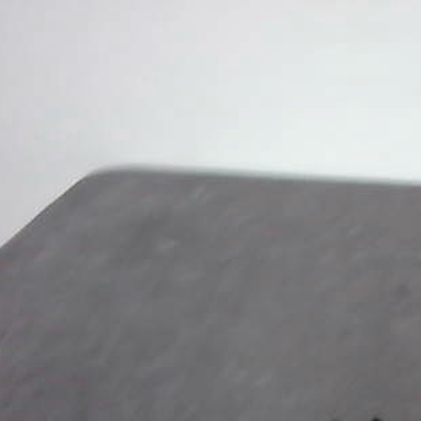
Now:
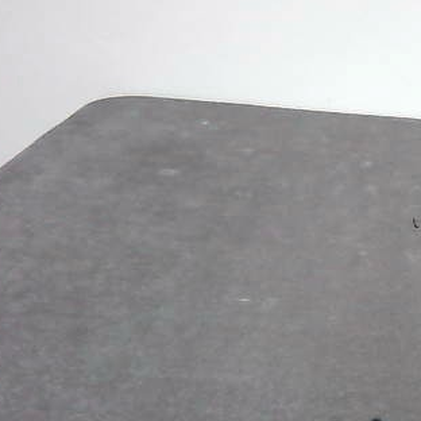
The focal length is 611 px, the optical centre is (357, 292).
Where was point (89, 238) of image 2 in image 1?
[89, 317]
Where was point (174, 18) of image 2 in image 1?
[168, 94]
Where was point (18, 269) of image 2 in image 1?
[21, 352]
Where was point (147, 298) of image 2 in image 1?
[146, 379]
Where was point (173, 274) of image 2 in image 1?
[171, 353]
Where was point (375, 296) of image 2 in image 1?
[366, 369]
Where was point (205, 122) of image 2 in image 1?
[199, 191]
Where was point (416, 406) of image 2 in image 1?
out of view
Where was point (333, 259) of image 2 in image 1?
[325, 332]
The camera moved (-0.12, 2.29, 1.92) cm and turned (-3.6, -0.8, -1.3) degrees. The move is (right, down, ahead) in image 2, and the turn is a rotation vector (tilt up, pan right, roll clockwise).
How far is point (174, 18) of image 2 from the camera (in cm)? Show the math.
Same point in image 1: (168, 94)
Lens distortion: small
With the camera's turn undone = (168, 94) rotated by (3.6, 0.8, 1.3) degrees = (178, 47)
Shift in y = 47 - 18 = 29 px
Pixels from centre = 47 - 292 = -245 px
Depth = (focal length × move down - pixels from centre × move ahead) / shift = (611 × 2.29 - (-245) × 1.92) / 29 = (1399.19 - (-470.4)) / 29 = 1869.59 / 29 = 64.5 cm
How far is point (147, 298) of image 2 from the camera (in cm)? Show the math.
Same point in image 1: (146, 379)
Lens distortion: small
With the camera's turn undone = (146, 379) rotated by (3.6, 0.8, 1.3) degrees = (155, 335)
Shift in y = 335 - 298 = 37 px
Pixels from centre = 335 - 292 = 43 px
Depth = (focal length × move down - pixels from centre × move ahead) / shift = (611 × 2.29 - 43 × 1.92) / 37 = (1399.19 - 82.56) / 37 = 1316.63 / 37 = 35.6 cm
